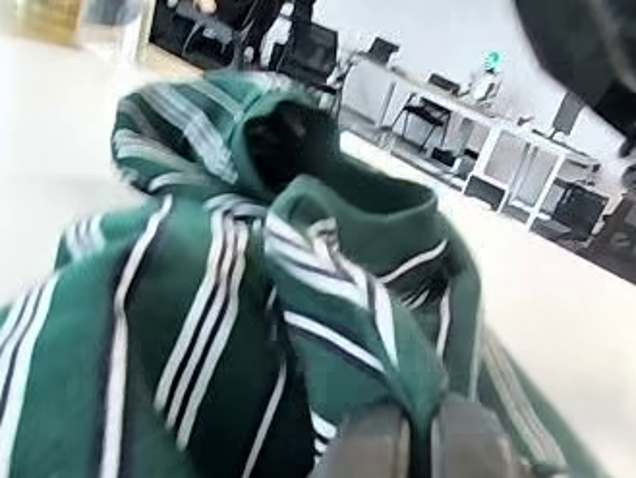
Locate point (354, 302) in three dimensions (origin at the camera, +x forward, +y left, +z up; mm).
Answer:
(88, -5, -10)

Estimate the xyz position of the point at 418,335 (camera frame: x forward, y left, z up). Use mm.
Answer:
(85, -15, -14)

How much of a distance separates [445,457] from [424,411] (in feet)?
0.039

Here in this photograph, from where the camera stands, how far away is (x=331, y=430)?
0.273 feet

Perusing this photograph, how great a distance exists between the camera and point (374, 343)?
0.273 ft

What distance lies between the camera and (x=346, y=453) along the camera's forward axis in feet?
0.211

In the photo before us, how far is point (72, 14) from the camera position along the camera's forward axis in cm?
59.8

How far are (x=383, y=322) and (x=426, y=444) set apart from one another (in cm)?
2.0

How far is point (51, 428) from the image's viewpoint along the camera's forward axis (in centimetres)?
7.5

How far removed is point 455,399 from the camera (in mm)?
77

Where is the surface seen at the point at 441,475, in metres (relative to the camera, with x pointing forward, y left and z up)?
(0.061, -0.013, -0.026)

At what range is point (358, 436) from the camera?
0.222 ft

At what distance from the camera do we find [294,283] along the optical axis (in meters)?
0.098

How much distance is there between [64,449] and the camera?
0.239 feet
